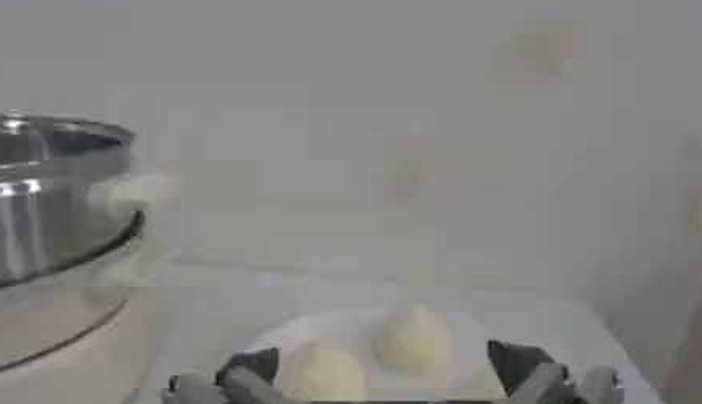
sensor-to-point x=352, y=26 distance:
65 cm
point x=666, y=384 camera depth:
74 cm
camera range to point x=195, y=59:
69 cm
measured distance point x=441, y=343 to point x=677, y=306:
41 cm
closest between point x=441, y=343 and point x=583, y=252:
Point x=441, y=343
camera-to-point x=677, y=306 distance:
71 cm
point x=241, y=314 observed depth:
61 cm
